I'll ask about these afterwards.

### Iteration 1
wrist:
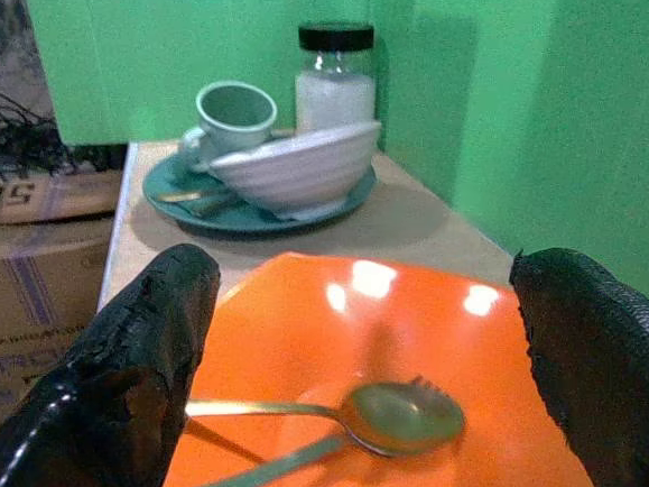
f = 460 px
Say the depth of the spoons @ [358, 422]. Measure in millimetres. 207 millimetres

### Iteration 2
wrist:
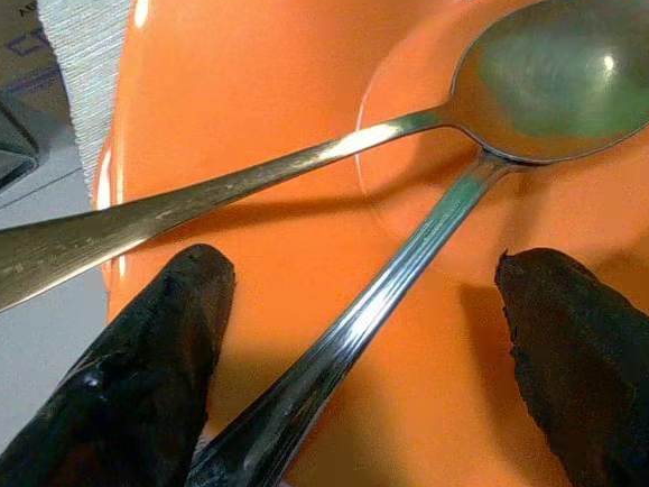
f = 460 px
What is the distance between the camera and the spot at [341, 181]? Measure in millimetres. 125 millimetres
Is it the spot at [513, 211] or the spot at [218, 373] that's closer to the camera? The spot at [218, 373]
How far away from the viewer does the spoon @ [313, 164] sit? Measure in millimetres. 114 millimetres

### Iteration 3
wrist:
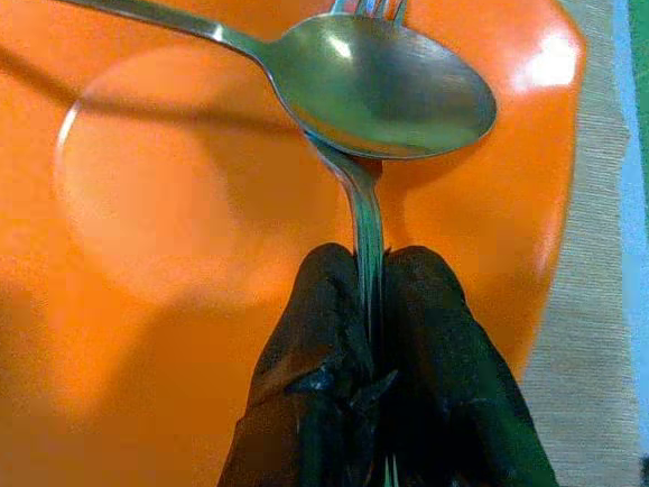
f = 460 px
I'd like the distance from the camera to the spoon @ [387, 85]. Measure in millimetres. 123 millimetres
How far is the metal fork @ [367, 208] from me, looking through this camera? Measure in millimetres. 99 millimetres
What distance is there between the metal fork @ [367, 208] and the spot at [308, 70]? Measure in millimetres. 44 millimetres

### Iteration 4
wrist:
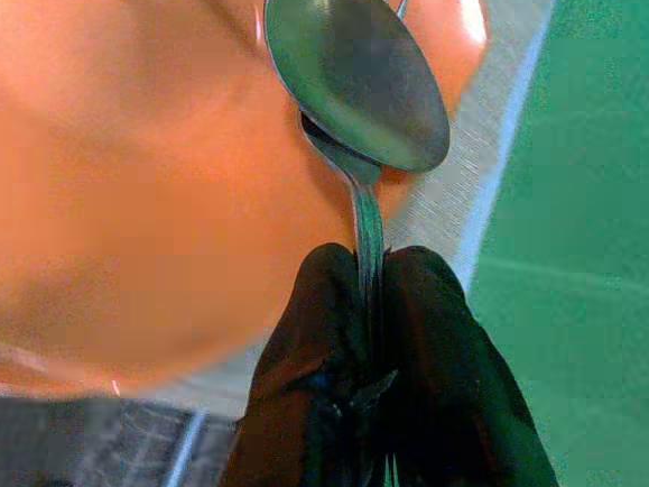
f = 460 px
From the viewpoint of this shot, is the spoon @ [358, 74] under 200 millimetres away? Yes
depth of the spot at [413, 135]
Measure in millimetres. 132 millimetres
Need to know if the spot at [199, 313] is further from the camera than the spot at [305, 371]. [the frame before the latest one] Yes
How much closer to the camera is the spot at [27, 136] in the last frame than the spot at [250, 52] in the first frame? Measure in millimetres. 458 millimetres
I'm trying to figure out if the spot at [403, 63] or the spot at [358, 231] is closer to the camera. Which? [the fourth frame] The spot at [358, 231]
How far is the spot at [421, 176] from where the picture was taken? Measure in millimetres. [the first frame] 482 millimetres
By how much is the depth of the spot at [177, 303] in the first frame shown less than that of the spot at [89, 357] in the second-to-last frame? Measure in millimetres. 46 millimetres
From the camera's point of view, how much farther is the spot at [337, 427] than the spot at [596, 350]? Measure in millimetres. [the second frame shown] 26 millimetres
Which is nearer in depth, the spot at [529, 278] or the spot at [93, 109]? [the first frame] The spot at [529, 278]
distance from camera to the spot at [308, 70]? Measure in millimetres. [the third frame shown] 118 millimetres
